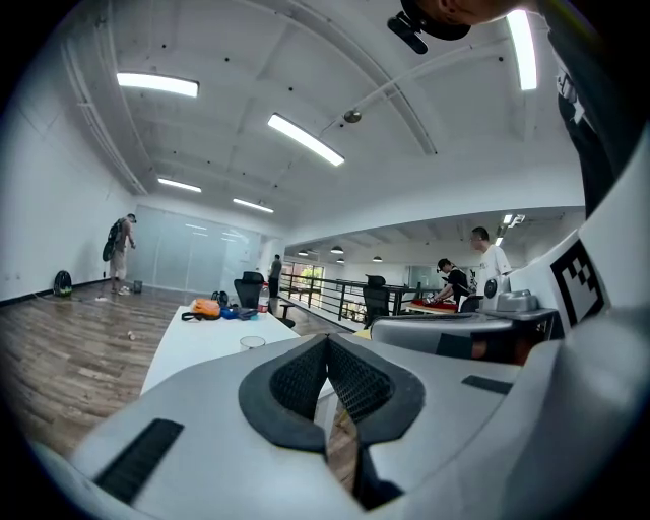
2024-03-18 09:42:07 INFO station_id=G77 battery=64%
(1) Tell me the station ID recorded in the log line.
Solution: G77
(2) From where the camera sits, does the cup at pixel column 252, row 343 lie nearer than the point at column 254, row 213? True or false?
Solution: true
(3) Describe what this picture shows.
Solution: A wide fisheye view past a grey gripper with black jaws shows a white table with a few items on it in a large bright room where several people are standing.
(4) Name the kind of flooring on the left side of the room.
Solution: Wood-look planks
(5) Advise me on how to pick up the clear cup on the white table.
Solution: Grip it gently around its sides and keep it upright, in case it is fragile or holds liquid.
